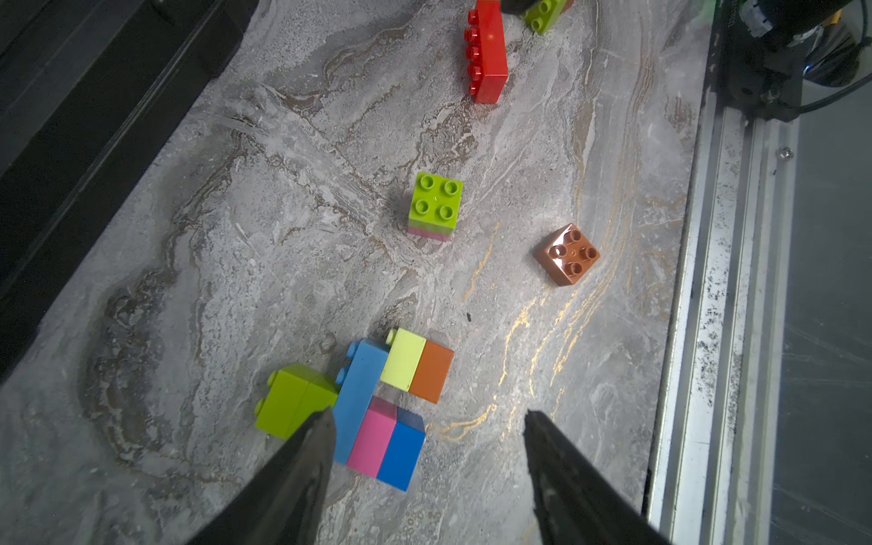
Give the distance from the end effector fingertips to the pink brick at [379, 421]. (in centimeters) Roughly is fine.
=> approximately 10 centimeters
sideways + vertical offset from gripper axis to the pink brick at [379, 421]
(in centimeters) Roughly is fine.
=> 3 centimeters left, 7 centimeters down
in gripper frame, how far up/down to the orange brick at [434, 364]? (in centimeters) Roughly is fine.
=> 5 centimeters down
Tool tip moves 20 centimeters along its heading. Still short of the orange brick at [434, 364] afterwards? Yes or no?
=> no
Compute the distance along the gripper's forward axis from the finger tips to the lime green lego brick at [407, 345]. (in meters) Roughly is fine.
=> approximately 0.08 meters
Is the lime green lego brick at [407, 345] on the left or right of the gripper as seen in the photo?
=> left
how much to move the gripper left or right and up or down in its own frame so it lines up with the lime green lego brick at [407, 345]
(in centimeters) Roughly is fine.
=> 1 centimeter left / 4 centimeters down
